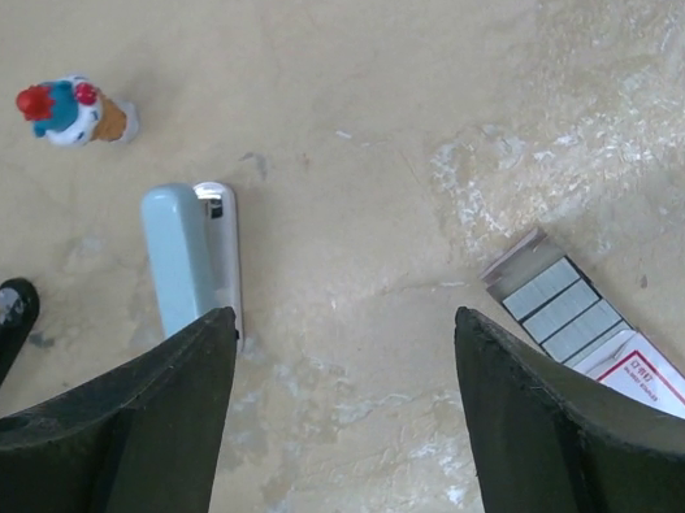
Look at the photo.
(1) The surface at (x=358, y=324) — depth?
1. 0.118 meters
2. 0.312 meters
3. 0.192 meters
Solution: 2
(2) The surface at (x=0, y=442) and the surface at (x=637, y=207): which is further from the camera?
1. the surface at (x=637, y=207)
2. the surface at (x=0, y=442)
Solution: 1
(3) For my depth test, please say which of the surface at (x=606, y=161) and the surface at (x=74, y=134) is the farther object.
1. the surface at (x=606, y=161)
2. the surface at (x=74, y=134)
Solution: 2
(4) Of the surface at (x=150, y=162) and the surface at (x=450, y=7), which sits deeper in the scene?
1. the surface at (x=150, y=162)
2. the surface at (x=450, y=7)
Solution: 1
